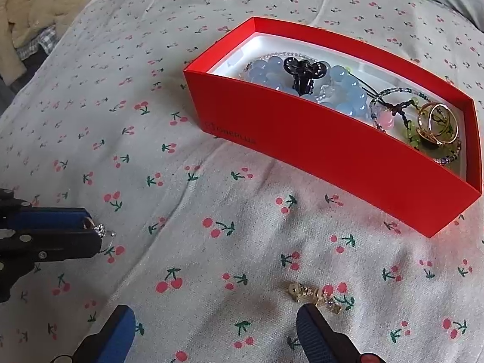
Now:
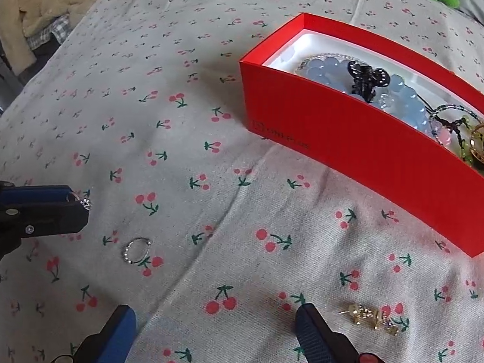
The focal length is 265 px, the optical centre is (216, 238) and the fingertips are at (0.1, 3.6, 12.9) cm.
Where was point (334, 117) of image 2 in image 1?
[268, 111]
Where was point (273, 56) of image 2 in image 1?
[220, 61]
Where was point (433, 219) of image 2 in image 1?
[380, 201]
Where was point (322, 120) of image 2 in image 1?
[259, 115]
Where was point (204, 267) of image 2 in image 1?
[157, 252]
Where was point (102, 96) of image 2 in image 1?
[79, 107]
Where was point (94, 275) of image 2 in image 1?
[68, 264]
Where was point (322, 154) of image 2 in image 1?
[267, 147]
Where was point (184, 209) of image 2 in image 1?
[142, 204]
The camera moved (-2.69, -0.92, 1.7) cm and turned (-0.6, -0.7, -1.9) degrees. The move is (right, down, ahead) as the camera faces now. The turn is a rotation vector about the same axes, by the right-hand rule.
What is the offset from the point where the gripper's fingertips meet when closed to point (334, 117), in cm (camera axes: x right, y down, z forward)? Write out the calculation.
In image 1: (268, 111)
Lens distortion: too large to triangulate
Depth ≈ 11.2 cm
Right of the camera ≈ 5.8 cm
Down from the camera ≈ -6.0 cm
From the fingertips = (right, down, depth) - fingertips = (5.8, -6.0, 11.2) - (0.1, 3.6, 12.9) = (5.7, -9.6, -1.7) cm
Between the fingers? no
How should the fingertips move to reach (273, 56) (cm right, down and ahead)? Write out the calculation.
In image 1: (220, 61)
Lens distortion: too large to triangulate
Depth ≈ 13.1 cm
Right of the camera ≈ 3.5 cm
Down from the camera ≈ -11.1 cm
From the fingertips = (right, down, depth) - fingertips = (3.5, -11.1, 13.1) - (0.1, 3.6, 12.9) = (3.4, -14.7, 0.2) cm
Between the fingers? no
